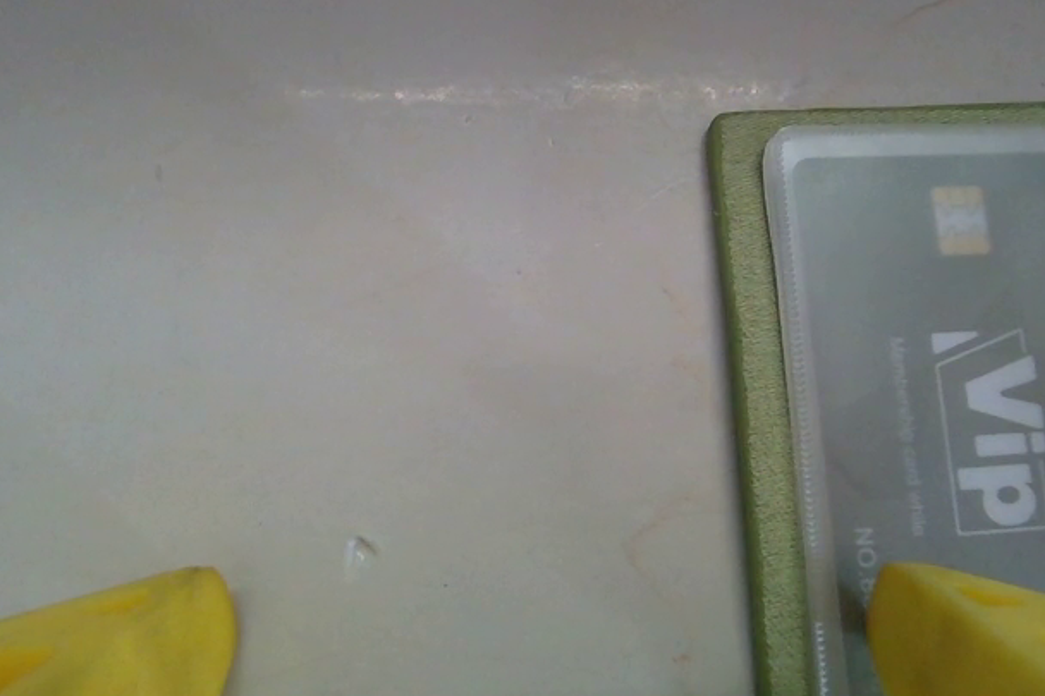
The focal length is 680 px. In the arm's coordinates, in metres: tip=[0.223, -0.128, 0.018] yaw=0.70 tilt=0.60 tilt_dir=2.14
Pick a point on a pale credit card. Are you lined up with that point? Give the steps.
Pale credit card: at (932, 243)
Where the gripper would land if it went straight down: (544, 590)
Gap right in the picture: about 0.064 m
Gap up in the picture: about 0.054 m
Picture right, in the arm's axes = (cos(yaw), sin(yaw)) = (cos(0.70), sin(0.70)) = (0.765, 0.644)
Picture up, in the arm's axes = (-sin(yaw), cos(yaw)) = (-0.644, 0.765)
Move = gap right * picture right + gap up * picture up = 0.064 * (0.765, 0.644) + 0.054 * (-0.644, 0.765) = (0.014, 0.083) m
Goal = tip + move = (0.223, -0.128) + (0.014, 0.083) = (0.237, -0.045) m
Distance to move = sqrt(0.014^2 + 0.083^2) = 0.084 m
Lined up (within 0.02 m)? 0.084 >= 0.02, so no
